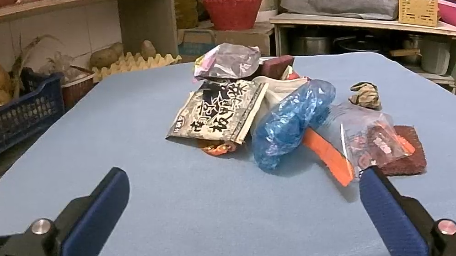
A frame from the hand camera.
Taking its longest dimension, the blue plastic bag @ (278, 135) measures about 11.1 cm.
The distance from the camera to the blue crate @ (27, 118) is 47.4 cm.
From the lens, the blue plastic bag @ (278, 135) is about 26.5 cm away.
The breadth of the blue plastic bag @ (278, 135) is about 3.9 cm.
